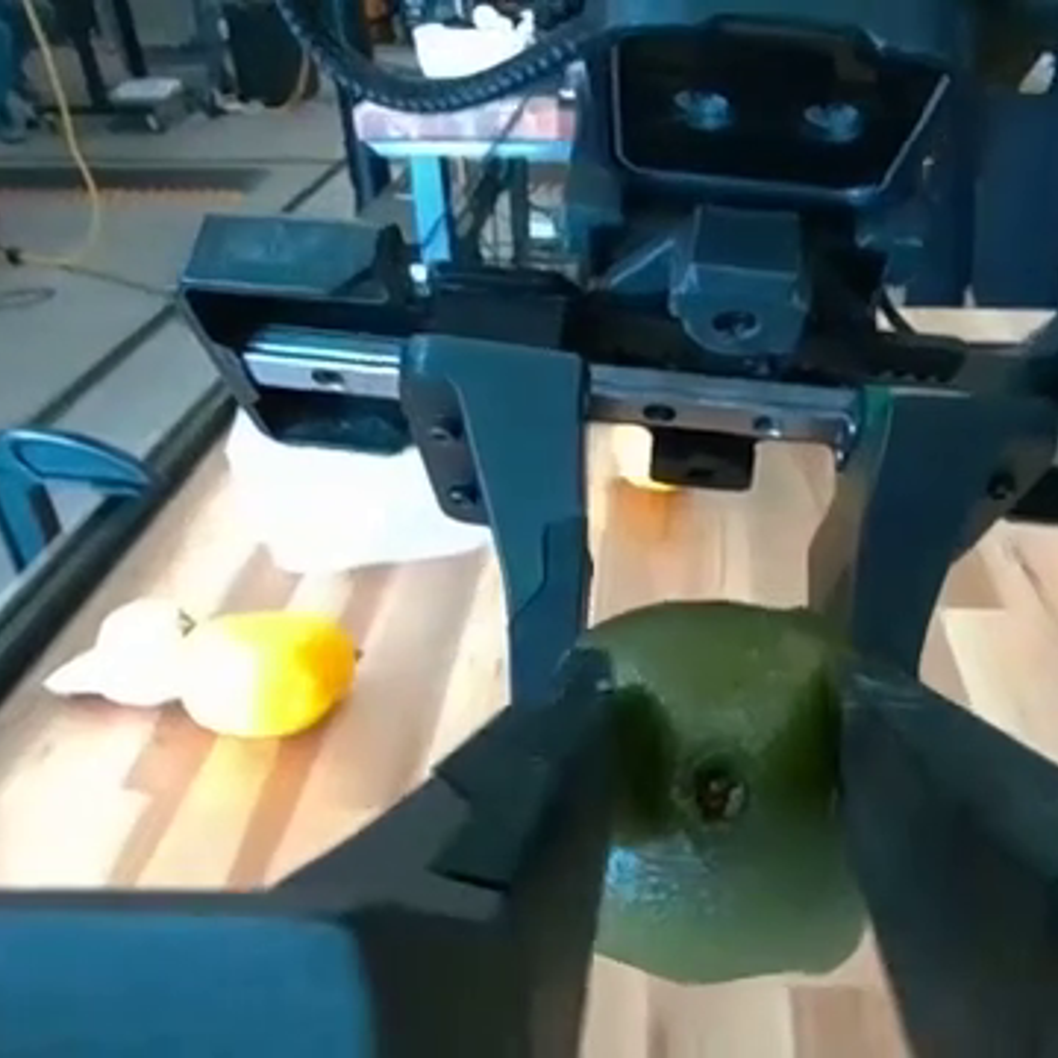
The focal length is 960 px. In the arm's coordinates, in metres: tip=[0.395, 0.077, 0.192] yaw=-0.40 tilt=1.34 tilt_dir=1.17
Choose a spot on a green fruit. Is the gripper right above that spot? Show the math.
Green fruit: at (730, 894)
Going straight down, the gripper lands at: (734, 702)
Gap right in the image ≈ -0.002 m
Gap up in the image ≈ -0.017 m
Image right, in the arm's axes = (cos(yaw), sin(yaw)) = (cos(-0.40), sin(-0.40)) = (0.921, -0.389)
Image up, in the arm's axes = (-sin(yaw), cos(yaw)) = (0.389, 0.921)
Move = gap right · image right + gap up · image up = -0.002 · (0.921, -0.389) + (-0.017) · (0.389, 0.921) = (-0.008, -0.015) m
New position = tip + move = (0.395, 0.077) + (-0.008, -0.015) = (0.387, 0.062) m
Length of the move = √((-0.008)² + (-0.015)²) = 0.017 m
Lined up (within 0.02 m)? 0.017 < 0.02, so yes
